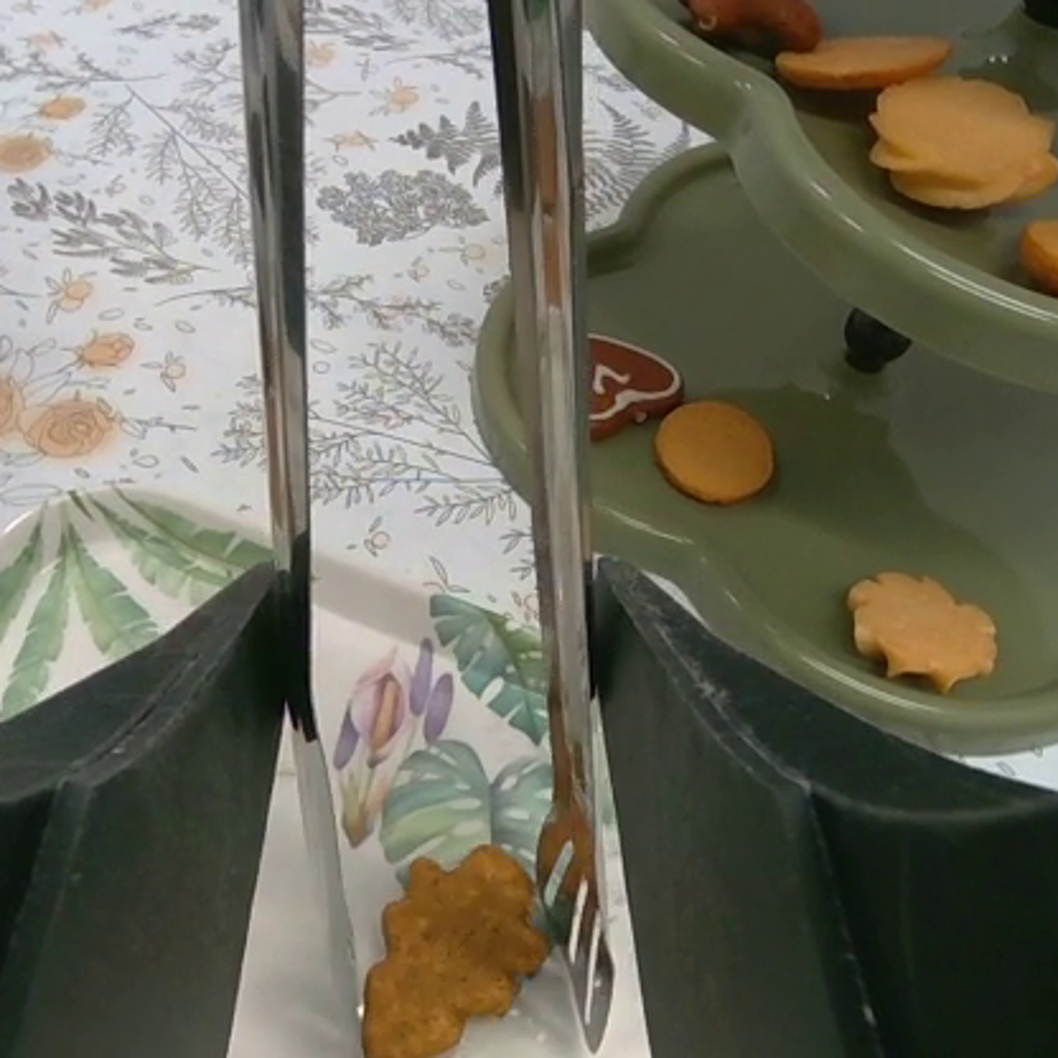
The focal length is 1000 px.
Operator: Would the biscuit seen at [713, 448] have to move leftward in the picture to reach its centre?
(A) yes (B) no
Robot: A
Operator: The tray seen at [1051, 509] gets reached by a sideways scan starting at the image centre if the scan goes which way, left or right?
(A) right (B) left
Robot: A
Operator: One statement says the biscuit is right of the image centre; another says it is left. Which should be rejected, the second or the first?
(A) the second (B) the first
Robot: A
